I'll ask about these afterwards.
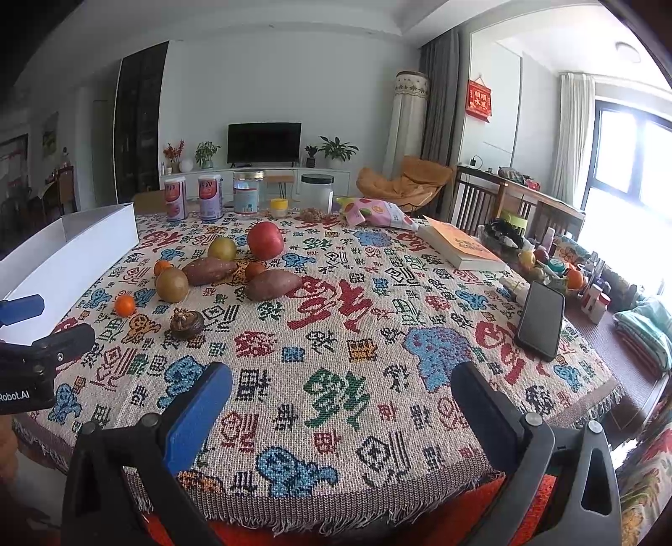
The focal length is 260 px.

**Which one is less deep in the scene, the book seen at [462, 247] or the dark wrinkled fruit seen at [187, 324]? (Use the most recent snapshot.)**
The dark wrinkled fruit

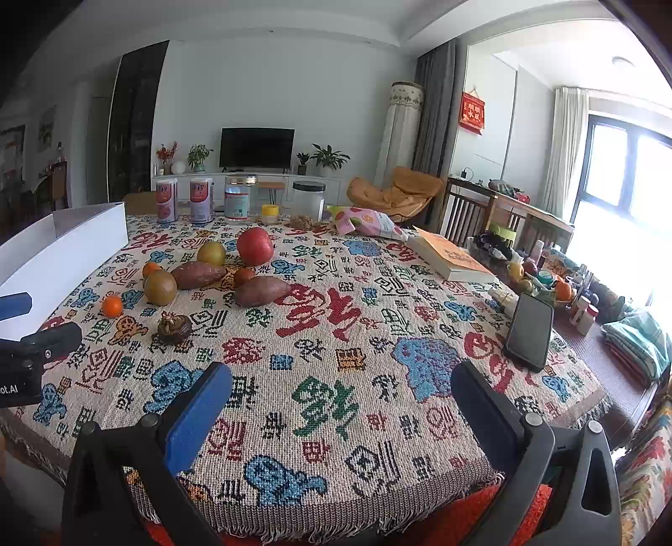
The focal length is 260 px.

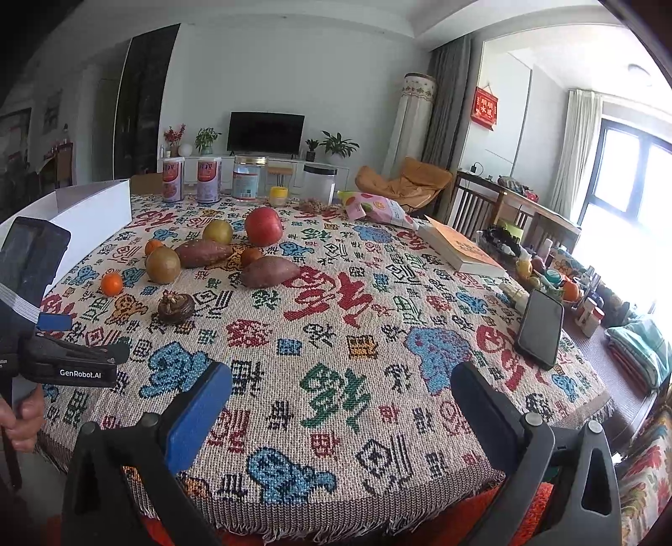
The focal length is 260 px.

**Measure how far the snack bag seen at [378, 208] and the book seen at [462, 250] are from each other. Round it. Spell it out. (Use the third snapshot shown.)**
Twenty-three centimetres

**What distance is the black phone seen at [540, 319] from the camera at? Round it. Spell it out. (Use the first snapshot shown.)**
Thirty-one centimetres

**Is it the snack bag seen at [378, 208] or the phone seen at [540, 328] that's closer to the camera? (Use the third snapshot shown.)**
The phone

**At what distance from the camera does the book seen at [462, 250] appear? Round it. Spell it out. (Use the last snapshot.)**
Fifty centimetres

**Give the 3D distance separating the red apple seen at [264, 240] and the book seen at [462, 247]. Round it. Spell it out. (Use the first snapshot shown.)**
Forty centimetres

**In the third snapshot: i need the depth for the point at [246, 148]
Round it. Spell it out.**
Two hundred fifty-four centimetres

